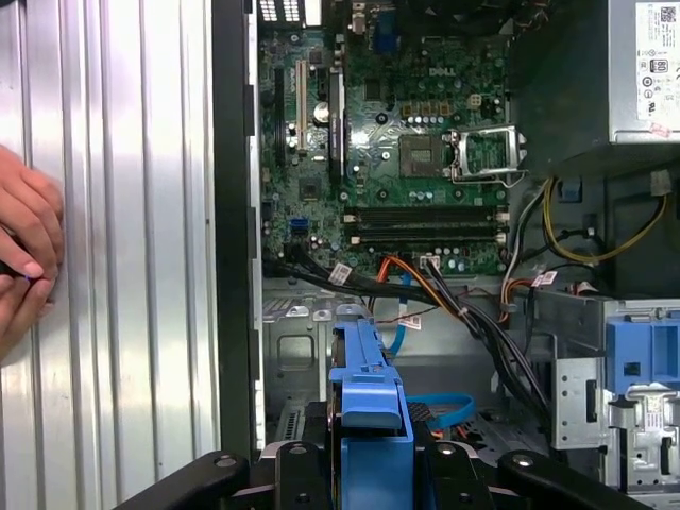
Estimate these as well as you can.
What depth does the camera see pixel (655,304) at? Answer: 271 millimetres.
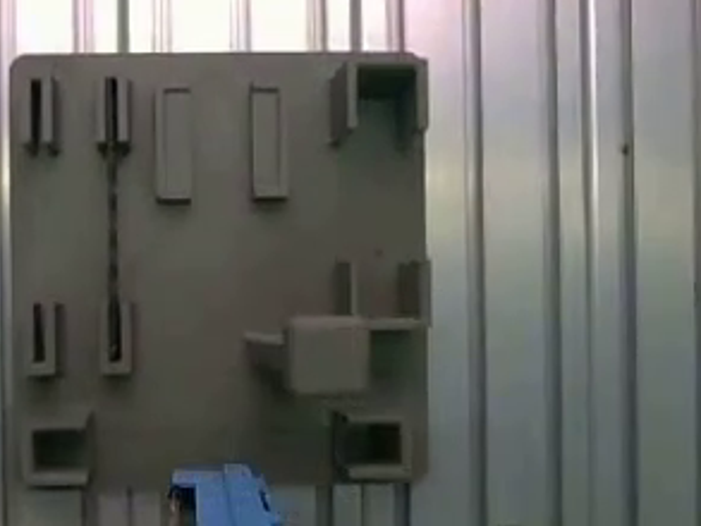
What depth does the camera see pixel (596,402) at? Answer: 518 millimetres.
